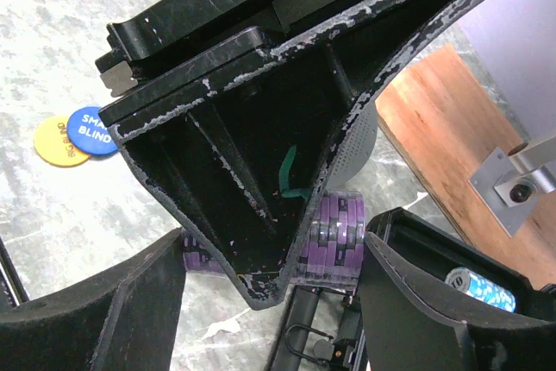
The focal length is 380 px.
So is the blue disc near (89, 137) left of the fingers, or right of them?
Left
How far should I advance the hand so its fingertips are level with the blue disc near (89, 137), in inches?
6.7 inches
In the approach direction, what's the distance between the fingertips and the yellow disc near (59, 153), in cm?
15.2 centimeters
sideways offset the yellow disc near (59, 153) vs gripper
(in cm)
Left: 19.5 centimeters
